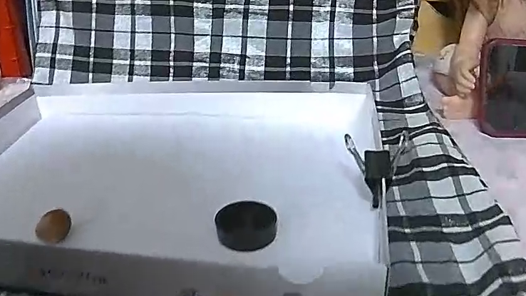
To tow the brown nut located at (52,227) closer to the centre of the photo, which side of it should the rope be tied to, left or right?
right
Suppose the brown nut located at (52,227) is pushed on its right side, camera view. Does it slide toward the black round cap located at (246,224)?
no
